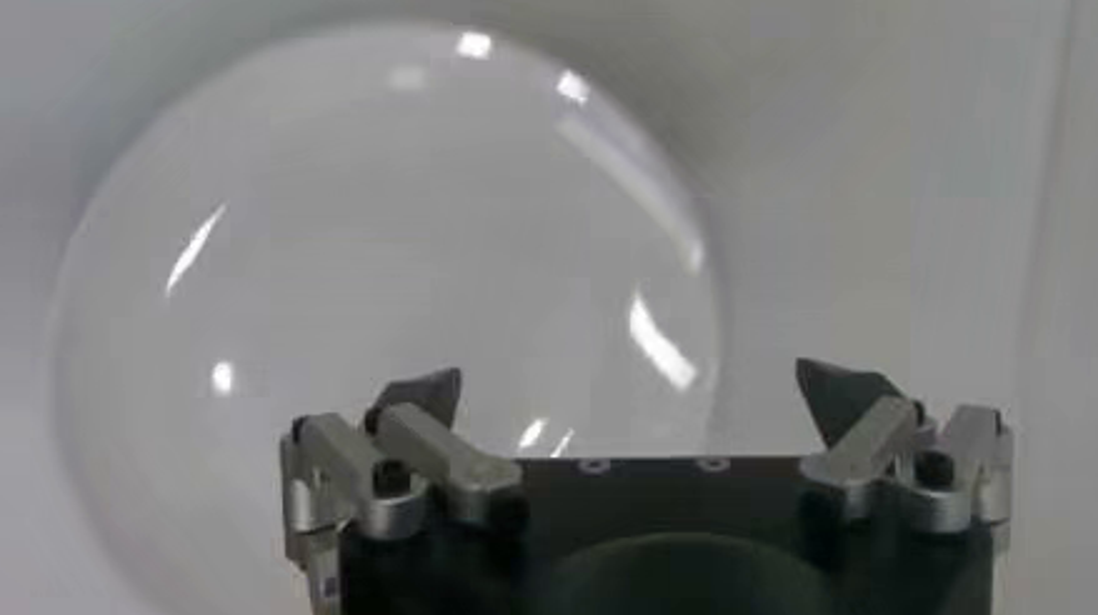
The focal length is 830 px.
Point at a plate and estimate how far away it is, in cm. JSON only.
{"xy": [393, 271], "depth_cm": 40.9}
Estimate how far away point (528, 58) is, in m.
0.404
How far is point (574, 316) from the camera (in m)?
0.433
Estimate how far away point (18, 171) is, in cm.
36.7
